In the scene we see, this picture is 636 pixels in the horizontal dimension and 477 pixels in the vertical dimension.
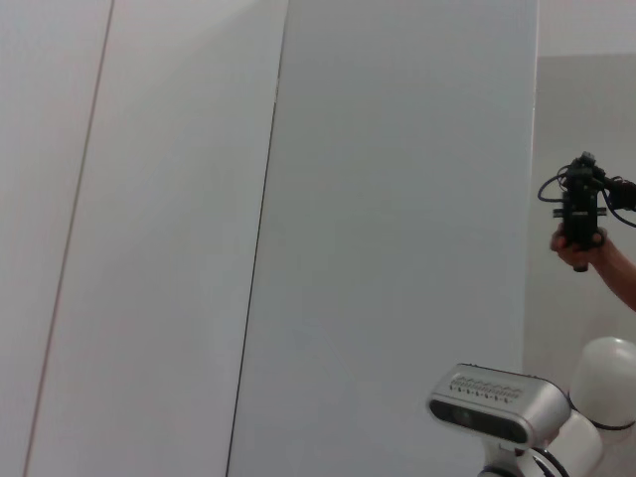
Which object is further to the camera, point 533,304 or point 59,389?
point 533,304

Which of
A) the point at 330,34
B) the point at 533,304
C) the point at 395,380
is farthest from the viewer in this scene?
the point at 533,304

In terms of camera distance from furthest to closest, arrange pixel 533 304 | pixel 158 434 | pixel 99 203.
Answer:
pixel 533 304 → pixel 158 434 → pixel 99 203

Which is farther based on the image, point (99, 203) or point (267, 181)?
point (267, 181)

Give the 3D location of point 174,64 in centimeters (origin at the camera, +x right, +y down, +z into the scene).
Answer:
(-15.4, -19.9, 68.4)

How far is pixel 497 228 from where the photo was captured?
2.745 ft

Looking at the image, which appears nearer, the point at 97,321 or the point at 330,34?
the point at 97,321

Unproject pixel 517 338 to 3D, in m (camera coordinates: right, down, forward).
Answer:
(0.272, 0.129, 0.804)

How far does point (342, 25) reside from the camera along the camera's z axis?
37.58 inches

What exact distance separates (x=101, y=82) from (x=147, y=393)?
327 mm

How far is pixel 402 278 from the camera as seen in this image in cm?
84.9

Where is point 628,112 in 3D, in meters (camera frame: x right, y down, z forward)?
(0.967, -0.392, 1.864)

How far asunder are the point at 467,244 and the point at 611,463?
120.5 centimetres

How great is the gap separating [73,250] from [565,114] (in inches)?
69.41

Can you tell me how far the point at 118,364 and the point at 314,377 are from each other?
0.32 meters

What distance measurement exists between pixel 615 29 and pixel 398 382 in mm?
1638

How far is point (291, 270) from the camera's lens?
88.7 centimetres

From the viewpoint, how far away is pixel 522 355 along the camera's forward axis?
80.1 cm

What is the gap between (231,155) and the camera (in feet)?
2.67

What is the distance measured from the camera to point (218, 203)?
78.7cm

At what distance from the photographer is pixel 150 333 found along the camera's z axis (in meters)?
0.66

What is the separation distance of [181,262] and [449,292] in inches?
14.41

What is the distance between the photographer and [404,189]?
875 millimetres
